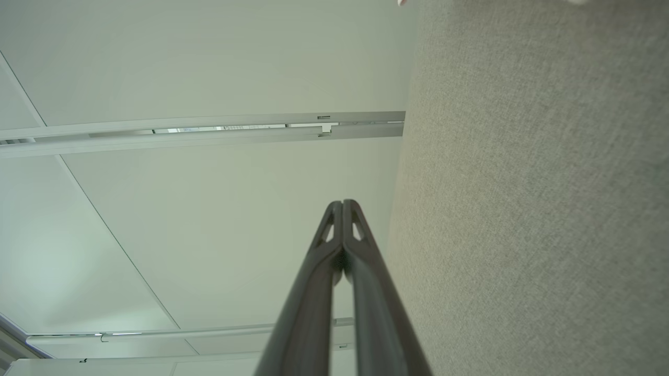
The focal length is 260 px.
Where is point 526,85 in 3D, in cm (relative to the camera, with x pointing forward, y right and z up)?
(15.3, 11.4, 6.2)

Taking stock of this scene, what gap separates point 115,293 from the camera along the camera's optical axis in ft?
3.198

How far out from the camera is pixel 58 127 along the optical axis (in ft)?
2.046

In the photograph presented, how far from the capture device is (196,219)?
814mm

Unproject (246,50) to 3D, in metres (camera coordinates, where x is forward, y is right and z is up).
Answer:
(0.585, -0.204, 0.314)

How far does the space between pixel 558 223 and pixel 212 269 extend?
1028mm

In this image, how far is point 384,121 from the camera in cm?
72.0

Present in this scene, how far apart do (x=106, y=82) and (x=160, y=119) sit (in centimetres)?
13.6

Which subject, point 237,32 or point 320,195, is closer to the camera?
point 237,32

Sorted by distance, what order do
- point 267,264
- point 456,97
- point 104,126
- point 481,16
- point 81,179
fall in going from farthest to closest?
point 267,264 → point 81,179 → point 104,126 → point 456,97 → point 481,16

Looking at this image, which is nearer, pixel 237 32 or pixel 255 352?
pixel 237 32

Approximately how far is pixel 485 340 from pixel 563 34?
213 millimetres

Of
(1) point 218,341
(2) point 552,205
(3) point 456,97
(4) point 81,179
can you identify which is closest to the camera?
(2) point 552,205

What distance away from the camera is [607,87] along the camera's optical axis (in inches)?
4.27

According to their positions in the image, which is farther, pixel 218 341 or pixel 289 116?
pixel 218 341

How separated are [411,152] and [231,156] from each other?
0.531 m

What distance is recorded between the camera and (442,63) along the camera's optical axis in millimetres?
255

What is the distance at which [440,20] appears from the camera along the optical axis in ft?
0.856

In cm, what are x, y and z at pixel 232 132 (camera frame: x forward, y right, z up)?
(67.6, -27.3, 14.5)

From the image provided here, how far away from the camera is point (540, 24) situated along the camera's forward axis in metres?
0.140

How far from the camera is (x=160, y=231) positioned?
0.828 meters

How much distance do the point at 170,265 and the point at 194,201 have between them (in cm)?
31.9

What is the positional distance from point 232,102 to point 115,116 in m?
0.299
